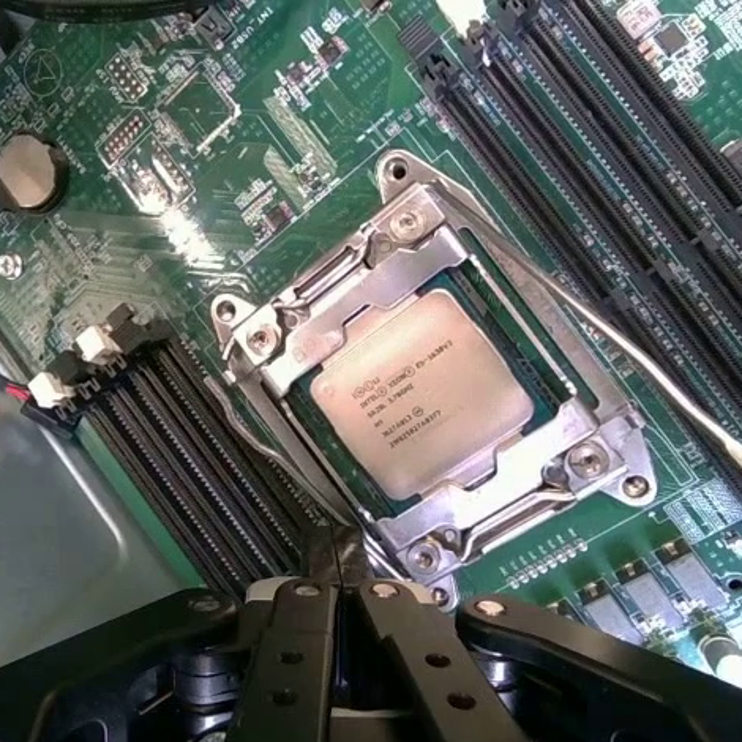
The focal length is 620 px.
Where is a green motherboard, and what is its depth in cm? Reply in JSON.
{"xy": [176, 202], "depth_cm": 16.7}
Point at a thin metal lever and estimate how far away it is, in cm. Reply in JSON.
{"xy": [660, 379], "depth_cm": 13.7}
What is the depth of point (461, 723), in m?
0.07
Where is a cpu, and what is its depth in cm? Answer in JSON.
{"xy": [419, 398], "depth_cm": 15.0}
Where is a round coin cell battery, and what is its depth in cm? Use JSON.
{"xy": [26, 171], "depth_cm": 17.3}
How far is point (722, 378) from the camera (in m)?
0.14
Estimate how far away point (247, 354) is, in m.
0.16
